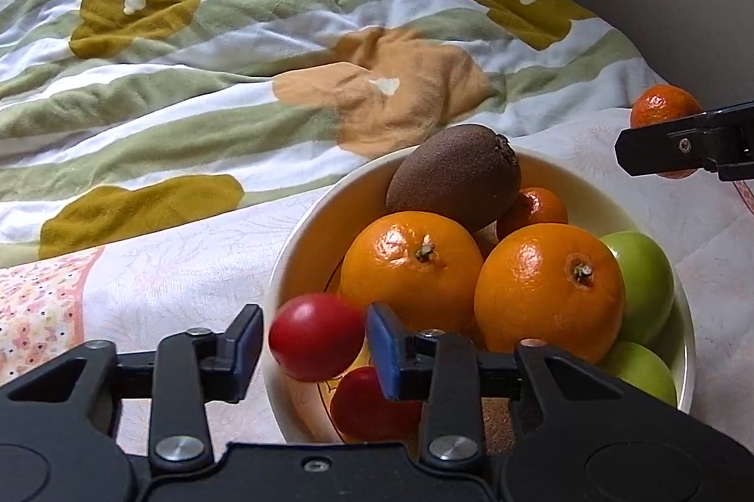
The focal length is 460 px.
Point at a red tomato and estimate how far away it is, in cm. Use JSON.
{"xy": [318, 332], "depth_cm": 15.0}
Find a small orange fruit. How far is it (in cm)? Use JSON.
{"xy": [549, 282], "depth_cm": 13.8}
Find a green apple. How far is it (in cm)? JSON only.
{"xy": [646, 271], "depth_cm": 16.1}
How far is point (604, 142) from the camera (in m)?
0.28
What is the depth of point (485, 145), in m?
0.20
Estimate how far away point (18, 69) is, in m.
0.69
